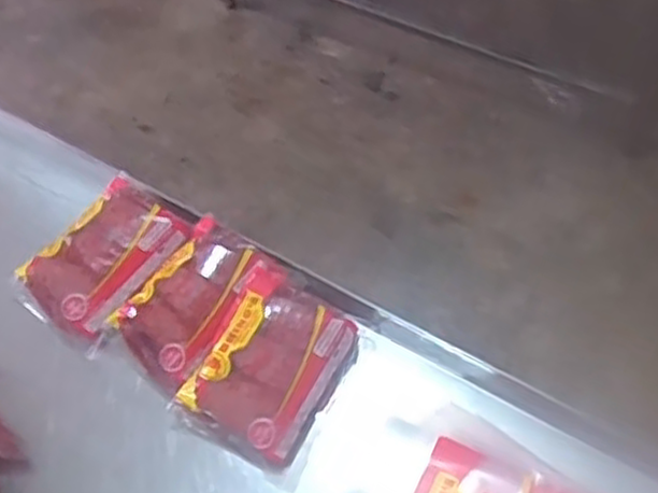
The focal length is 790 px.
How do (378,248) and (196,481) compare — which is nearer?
(196,481)

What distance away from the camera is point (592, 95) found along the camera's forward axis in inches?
66.35

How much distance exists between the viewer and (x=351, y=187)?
64.73 inches

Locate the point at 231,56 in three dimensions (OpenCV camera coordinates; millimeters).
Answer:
(-227, -442, 1851)

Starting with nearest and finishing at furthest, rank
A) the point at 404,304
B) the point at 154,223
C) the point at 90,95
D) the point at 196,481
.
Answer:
the point at 196,481 < the point at 154,223 < the point at 404,304 < the point at 90,95

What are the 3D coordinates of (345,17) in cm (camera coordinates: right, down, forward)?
(3.8, -53.0, 185.2)

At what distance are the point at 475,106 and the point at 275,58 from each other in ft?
1.548

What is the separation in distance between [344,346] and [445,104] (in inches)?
47.16

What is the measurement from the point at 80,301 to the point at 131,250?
0.061m

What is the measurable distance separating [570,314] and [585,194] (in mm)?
244

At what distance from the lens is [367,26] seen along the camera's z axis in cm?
184.5

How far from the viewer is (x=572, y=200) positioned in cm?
157.4

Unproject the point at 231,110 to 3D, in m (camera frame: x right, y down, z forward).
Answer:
(-0.216, -0.302, 1.758)

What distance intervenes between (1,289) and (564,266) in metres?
1.128

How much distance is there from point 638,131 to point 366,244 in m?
0.644

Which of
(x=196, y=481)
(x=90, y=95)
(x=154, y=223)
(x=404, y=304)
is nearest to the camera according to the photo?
(x=196, y=481)

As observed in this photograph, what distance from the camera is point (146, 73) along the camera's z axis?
193.3 centimetres

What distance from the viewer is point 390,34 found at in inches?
72.26

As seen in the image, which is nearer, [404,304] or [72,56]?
[404,304]

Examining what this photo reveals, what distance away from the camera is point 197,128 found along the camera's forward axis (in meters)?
1.744

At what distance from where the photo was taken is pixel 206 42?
1.885 m

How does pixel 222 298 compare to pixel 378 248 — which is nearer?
pixel 222 298

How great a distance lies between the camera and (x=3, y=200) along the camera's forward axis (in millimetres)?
758
